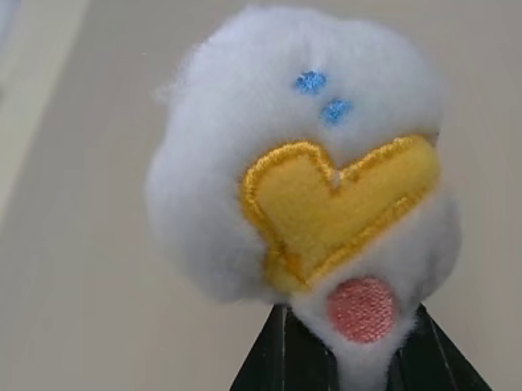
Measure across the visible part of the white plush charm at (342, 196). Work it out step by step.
Real span ≈ 4.4 cm
Edge pixels: (227, 299), (442, 108)
Span in pixels = sqrt((442 - 227)^2 + (299 - 108)^2) = 288 px
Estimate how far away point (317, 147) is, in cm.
7.2
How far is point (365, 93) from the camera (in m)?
0.075
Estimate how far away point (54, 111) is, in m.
0.445
